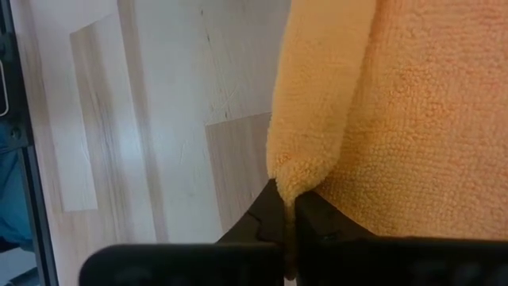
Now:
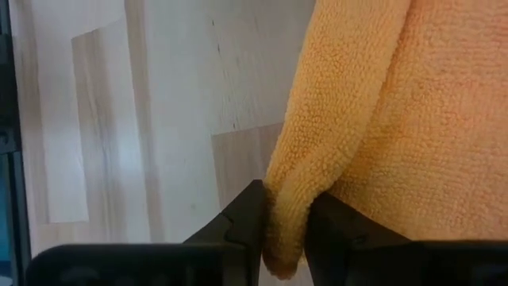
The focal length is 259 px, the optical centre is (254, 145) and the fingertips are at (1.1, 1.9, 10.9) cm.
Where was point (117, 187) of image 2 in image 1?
[121, 179]
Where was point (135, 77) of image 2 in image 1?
[131, 69]
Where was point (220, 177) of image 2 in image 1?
[215, 167]
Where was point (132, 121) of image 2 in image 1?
[130, 114]
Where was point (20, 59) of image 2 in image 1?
[25, 57]
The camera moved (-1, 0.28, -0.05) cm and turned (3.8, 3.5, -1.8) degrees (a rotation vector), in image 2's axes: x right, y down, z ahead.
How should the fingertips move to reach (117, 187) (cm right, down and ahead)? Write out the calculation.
Same point in image 1: (121, 179)
Lens distortion: small
Without the rotation = (121, 179) rotated by (-3.8, -3.5, 1.8) degrees = (97, 193)
Disparity in x = 97 - 117 = -20 px
Pixels from centre = 97 - 254 = -157 px
Depth = (focal length * move right - pixels from centre * move ahead) / disparity = (259 * (-1) - (-157) * (-0.05)) / (-20) = (-259 - 7.85) / (-20) = -266.85 / (-20) = 13.3 cm
Right of the camera = (x - centre x) * depth / focal length = (117 - 254) * 13.3 / 259 = -7.0 cm
Down from the camera = (y - centre y) * depth / focal length = (187 - 145) * 13.3 / 259 = 2.2 cm
Offset = (right, down, depth) - fingertips = (-7.0, 2.2, 13.3) - (1.1, 1.9, 10.9) = (-8.1, 0.3, 2.4) cm
If I closed now, would that point be between the fingertips? no
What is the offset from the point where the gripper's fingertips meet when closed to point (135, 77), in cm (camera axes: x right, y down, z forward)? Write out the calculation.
Same point in image 1: (131, 69)
Lens distortion: small
Without the rotation = (131, 69) rotated by (-3.8, -3.5, 1.8) degrees = (116, 81)
Disparity in x = 116 - 135 = -19 px
Pixels from centre = 116 - 254 = -138 px
Depth = (focal length * move right - pixels from centre * move ahead) / disparity = (259 * (-1) - (-138) * (-0.05)) / (-19) = (-259 - 6.9) / (-19) = -265.9 / (-19) = 14.0 cm
Right of the camera = (x - centre x) * depth / focal length = (135 - 254) * 14.0 / 259 = -6.4 cm
Down from the camera = (y - centre y) * depth / focal length = (77 - 145) * 14.0 / 259 = -3.7 cm
Offset = (right, down, depth) - fingertips = (-6.4, -3.7, 14.0) - (1.1, 1.9, 10.9) = (-7.5, -5.6, 3.1) cm
If I closed now, would that point be between the fingertips? no
